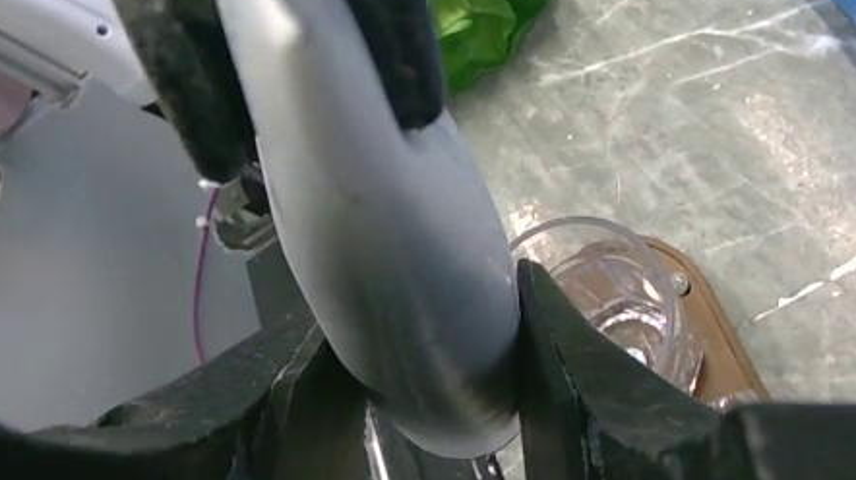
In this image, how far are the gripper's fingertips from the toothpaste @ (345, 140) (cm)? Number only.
8.2
